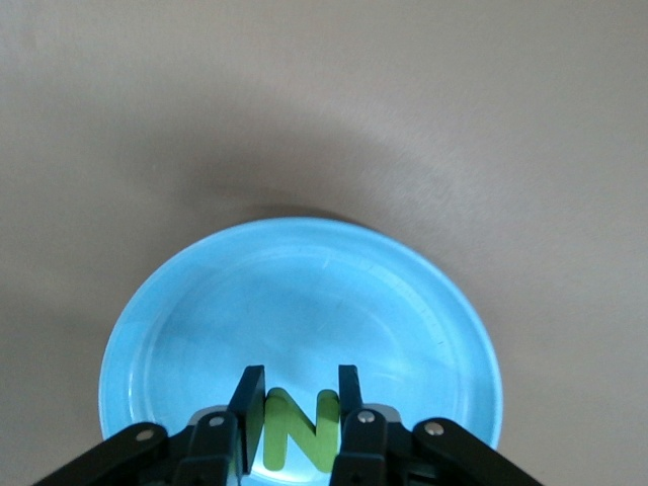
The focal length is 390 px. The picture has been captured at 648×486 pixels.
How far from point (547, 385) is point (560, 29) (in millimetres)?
181

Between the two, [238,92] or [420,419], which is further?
[420,419]

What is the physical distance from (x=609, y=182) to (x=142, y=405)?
26.3cm

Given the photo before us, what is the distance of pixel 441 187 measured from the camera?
0.638ft

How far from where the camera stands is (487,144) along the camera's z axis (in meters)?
0.19

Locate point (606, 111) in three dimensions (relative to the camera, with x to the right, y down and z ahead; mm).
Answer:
(136, -64, 188)

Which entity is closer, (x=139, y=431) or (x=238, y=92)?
(x=139, y=431)

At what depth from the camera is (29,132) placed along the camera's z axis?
0.627ft

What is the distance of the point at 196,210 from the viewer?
7.77 inches

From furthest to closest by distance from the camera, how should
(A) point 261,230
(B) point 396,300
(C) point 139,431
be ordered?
1. (B) point 396,300
2. (A) point 261,230
3. (C) point 139,431

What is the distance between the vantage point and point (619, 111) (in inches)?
7.38

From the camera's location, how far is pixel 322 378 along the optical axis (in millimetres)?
207

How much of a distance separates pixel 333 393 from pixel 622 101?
0.629ft

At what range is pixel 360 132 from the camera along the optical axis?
190 millimetres

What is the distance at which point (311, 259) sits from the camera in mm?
190

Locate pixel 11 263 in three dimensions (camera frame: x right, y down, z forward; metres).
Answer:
(-0.165, 0.010, 0.203)

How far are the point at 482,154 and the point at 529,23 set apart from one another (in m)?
0.06

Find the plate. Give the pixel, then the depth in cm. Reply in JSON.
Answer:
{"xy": [304, 304], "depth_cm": 19.9}
